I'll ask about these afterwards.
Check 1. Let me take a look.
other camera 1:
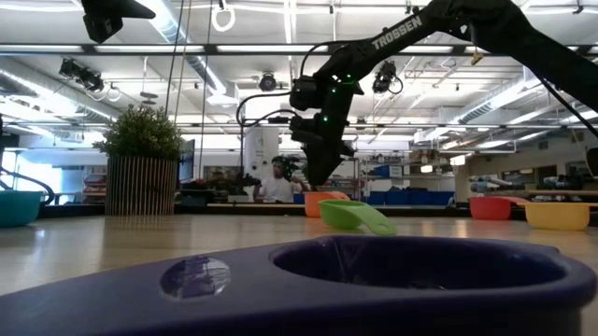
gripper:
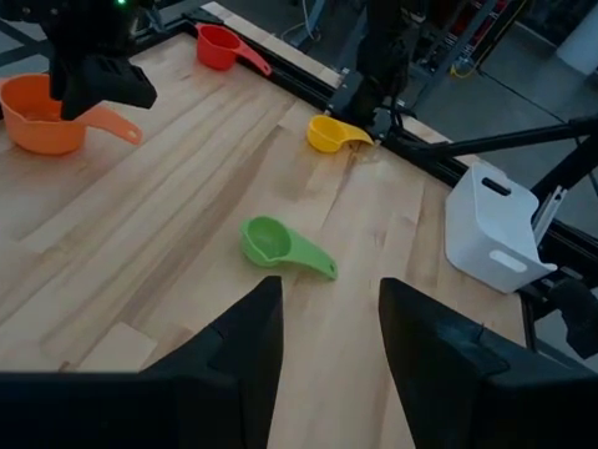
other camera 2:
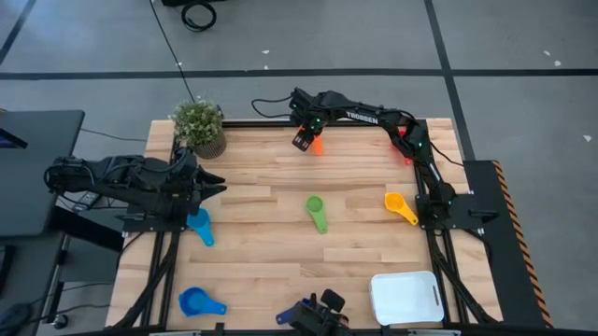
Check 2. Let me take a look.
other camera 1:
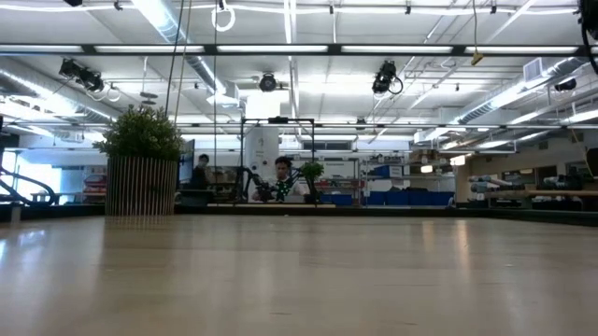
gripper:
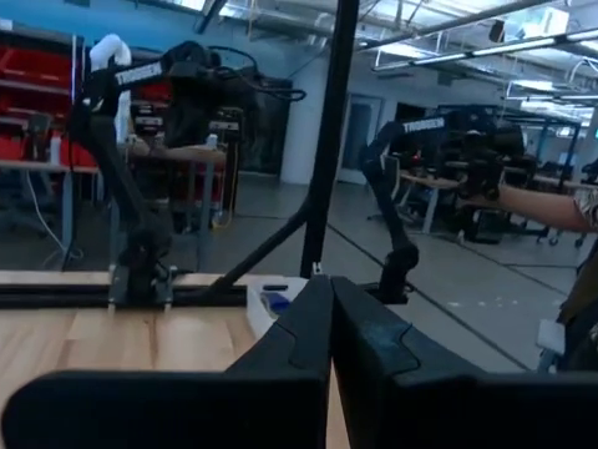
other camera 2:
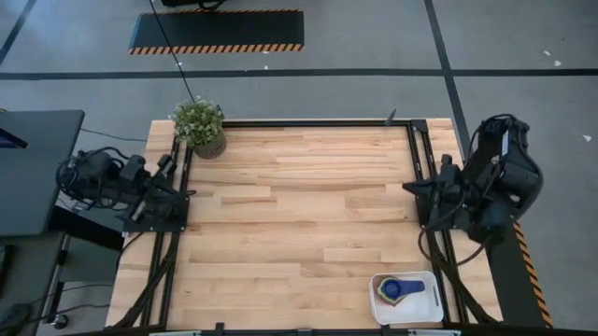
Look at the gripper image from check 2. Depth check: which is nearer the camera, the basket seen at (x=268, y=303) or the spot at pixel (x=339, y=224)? basket seen at (x=268, y=303)
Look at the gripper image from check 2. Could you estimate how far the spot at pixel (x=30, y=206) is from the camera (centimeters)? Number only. 325.8
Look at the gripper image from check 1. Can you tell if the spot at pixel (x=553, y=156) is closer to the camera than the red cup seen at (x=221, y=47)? No.
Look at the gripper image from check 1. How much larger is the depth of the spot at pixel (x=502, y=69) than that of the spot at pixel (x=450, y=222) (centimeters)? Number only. 366.2
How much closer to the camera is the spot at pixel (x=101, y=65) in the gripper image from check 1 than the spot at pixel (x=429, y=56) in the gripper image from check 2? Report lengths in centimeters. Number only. 540.7
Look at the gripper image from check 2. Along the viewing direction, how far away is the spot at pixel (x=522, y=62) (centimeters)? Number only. 562.6
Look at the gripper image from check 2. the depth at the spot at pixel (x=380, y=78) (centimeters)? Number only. 577.6
